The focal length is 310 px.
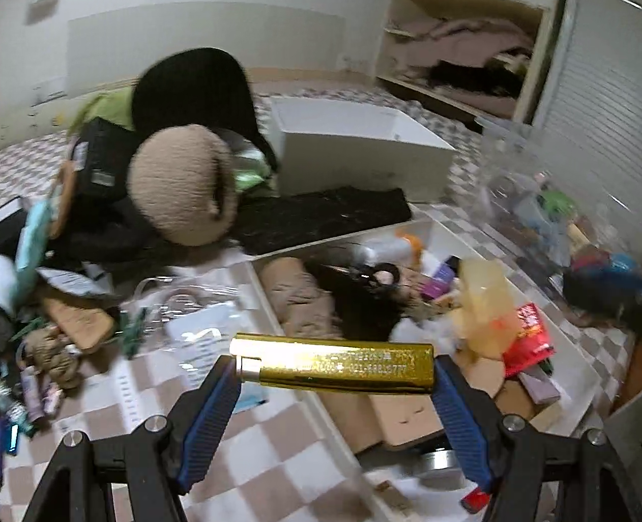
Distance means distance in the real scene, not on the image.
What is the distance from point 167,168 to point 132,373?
8.57 inches

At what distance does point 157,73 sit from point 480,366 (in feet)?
1.616

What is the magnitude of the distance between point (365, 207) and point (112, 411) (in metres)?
0.410

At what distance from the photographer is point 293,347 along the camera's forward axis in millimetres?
113

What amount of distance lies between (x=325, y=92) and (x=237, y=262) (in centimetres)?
101.8

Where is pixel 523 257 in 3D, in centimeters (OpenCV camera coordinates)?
(33.7, -1.0, 44.4)

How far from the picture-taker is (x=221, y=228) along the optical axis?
37.7 cm

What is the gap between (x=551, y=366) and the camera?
272mm

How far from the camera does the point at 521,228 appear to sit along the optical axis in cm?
44.5

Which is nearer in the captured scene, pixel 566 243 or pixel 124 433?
pixel 124 433

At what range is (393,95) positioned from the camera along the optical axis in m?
1.391

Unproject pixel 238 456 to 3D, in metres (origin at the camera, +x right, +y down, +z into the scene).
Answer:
(-0.064, 0.148, 0.199)

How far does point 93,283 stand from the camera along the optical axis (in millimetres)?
279

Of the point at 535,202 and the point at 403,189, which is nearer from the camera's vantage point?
the point at 535,202

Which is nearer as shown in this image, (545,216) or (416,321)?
(416,321)

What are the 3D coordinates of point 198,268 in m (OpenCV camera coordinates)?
(-0.148, 0.008, 0.358)

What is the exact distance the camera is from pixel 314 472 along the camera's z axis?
19.7 cm

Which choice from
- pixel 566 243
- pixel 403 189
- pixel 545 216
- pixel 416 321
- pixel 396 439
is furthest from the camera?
pixel 403 189

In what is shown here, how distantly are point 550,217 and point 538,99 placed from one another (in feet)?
2.554

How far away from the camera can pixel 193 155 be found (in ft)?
1.041

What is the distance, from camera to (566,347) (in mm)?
258

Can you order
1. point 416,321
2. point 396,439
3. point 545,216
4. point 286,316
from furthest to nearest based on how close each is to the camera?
1. point 545,216
2. point 416,321
3. point 286,316
4. point 396,439

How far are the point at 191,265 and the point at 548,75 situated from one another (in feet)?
3.977
